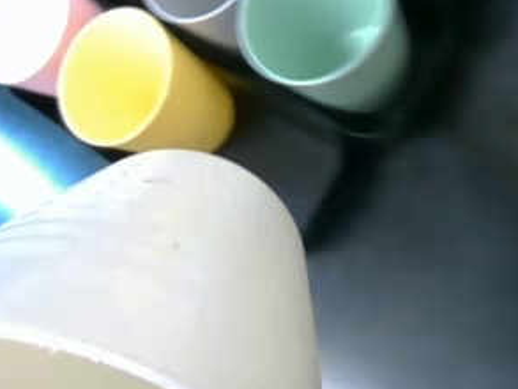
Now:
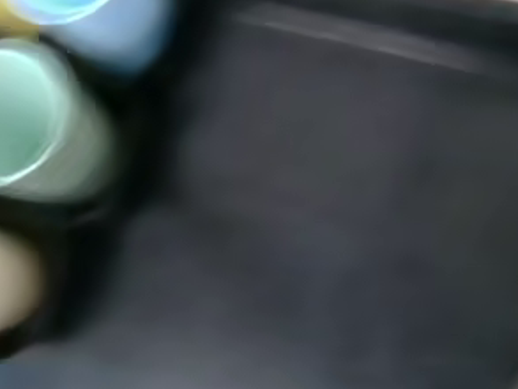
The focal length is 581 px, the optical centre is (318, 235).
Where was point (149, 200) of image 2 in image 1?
[432, 125]
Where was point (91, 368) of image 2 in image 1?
[338, 288]
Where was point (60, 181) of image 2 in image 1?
[359, 90]
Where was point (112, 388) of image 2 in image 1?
[356, 313]
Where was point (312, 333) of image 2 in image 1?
out of view
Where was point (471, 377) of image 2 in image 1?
out of view
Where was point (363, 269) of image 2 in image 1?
out of view
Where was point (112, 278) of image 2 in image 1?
[376, 201]
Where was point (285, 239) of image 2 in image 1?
out of view
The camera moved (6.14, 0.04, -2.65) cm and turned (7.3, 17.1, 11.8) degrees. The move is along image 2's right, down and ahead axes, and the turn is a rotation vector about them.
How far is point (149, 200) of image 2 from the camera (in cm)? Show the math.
Match in image 1: (432, 125)
Lens distortion: small
Corrected for the turn = (432, 125) rotated by (-7.3, -17.1, -11.8) degrees = (241, 198)
Parallax in x = 241 - 149 = 92 px
Pixels from centre = 241 - 318 = -77 px
Depth = (focal length * move right - pixels from centre * move ahead) / parallax = (581 * 6.14 - (-77) * (-2.65)) / 92 = (3567.34 - 204.05) / 92 = 3363.29 / 92 = 36.6 cm
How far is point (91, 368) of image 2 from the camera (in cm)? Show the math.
Match in image 1: (338, 288)
Lens distortion: small
Corrected for the turn = (338, 288) rotated by (-7.3, -17.1, -11.8) degrees = (180, 380)
Parallax in x = 180 - 91 = 89 px
Pixels from centre = 180 - 318 = -138 px
Depth = (focal length * move right - pixels from centre * move ahead) / parallax = (581 * 6.14 - (-138) * (-2.65)) / 89 = (3567.34 - 365.7) / 89 = 3201.64 / 89 = 36.0 cm
